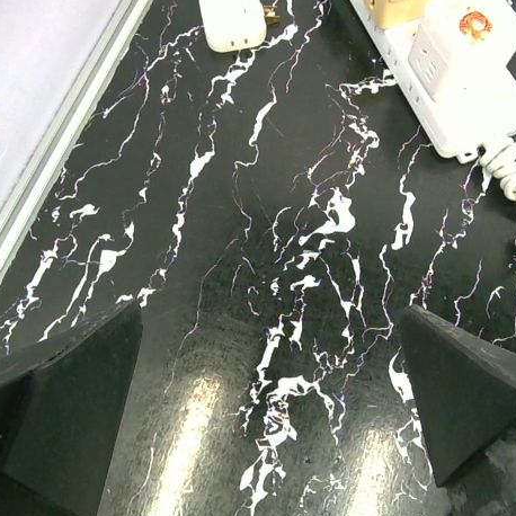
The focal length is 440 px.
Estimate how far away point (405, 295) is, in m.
0.34
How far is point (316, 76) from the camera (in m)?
0.40
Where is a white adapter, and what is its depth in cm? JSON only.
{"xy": [230, 7], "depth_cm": 40.5}
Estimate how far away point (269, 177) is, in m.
0.37
